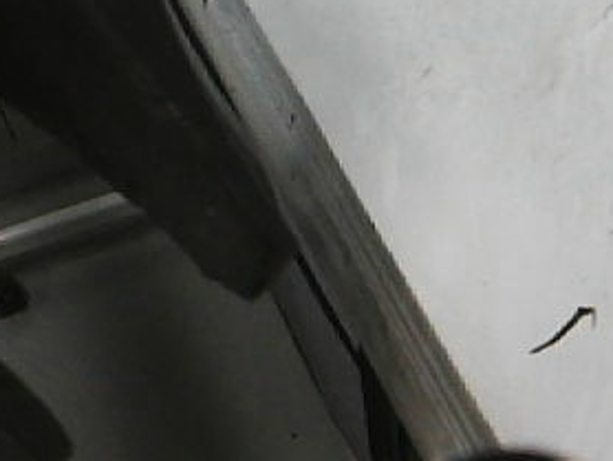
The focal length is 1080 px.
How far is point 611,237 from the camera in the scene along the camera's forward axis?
0.239 m

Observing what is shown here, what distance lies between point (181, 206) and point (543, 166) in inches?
4.28

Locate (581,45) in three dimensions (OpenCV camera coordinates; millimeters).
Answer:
(65, -44, 254)

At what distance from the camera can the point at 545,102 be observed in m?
0.259

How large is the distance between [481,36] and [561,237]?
5.9 centimetres

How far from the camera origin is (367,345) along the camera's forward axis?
0.932 feet

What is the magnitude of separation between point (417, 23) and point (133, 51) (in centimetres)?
14.1

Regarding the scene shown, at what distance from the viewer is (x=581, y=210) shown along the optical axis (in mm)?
247

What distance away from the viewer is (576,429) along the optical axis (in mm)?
239

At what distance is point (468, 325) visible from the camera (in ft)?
0.874

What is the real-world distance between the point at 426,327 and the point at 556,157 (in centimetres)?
5.6

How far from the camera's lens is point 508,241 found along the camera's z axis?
261mm

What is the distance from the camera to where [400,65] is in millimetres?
298

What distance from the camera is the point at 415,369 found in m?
0.273

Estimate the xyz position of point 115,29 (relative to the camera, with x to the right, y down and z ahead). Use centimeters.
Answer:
(-2.8, -2.9, 16.8)

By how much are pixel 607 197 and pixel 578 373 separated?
4.1cm

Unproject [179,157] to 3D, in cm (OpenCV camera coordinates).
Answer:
(-1.9, -1.1, 17.3)
